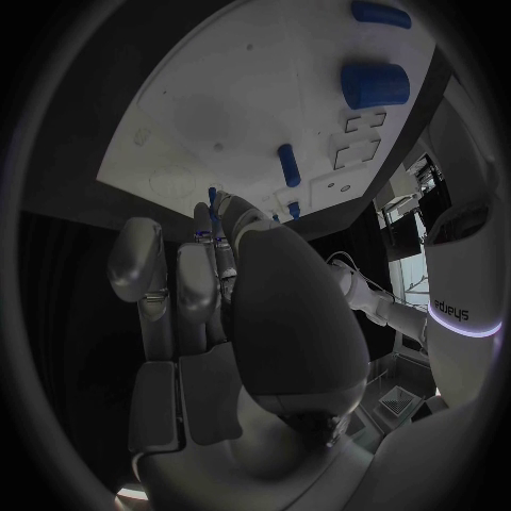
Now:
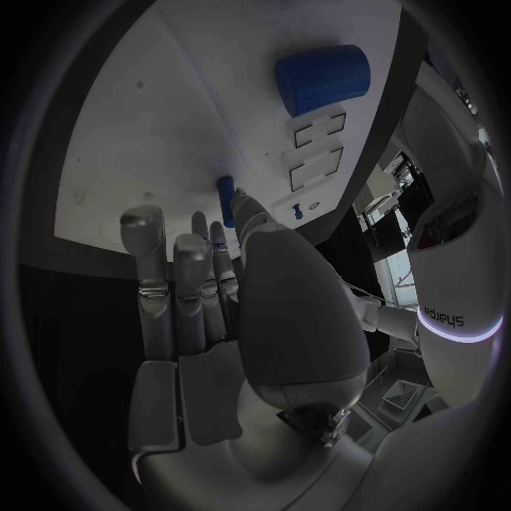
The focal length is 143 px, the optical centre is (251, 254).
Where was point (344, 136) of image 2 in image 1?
[382, 131]
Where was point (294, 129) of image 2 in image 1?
[347, 117]
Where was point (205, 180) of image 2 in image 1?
[270, 144]
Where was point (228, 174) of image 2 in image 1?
[289, 142]
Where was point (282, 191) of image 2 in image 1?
[324, 168]
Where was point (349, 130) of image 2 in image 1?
[386, 127]
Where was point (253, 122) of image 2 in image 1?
[317, 105]
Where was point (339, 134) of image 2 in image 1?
[378, 128]
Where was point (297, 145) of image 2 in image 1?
[346, 130]
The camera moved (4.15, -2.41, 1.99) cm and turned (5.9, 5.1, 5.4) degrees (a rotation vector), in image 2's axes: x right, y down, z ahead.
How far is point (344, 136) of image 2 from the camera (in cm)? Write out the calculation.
Same point in image 1: (382, 131)
Lens distortion: too large to triangulate
Estimated depth ~ 13.0 cm
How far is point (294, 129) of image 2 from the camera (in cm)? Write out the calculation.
Same point in image 1: (347, 117)
Lens distortion: too large to triangulate
Estimated depth ~ 10.4 cm
